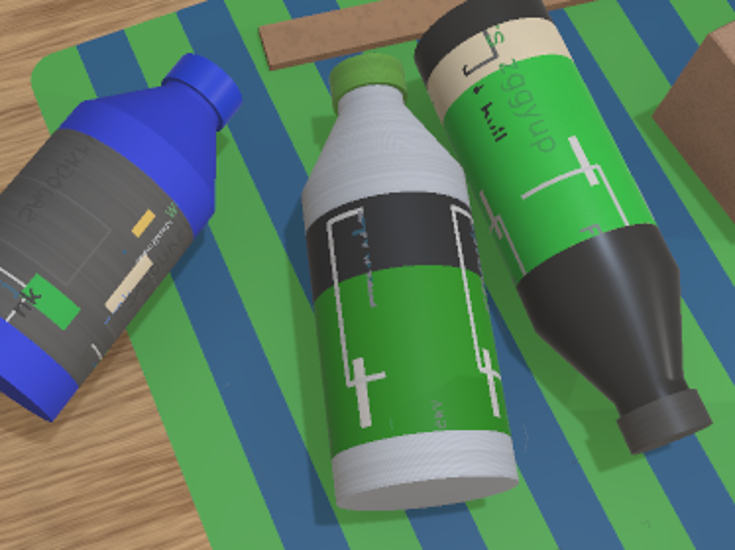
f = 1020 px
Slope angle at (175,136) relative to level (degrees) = 42°
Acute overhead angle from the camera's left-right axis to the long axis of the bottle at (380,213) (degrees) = 83°
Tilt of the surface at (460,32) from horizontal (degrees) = 36°
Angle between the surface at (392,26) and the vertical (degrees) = 89°
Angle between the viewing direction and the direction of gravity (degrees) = 22°
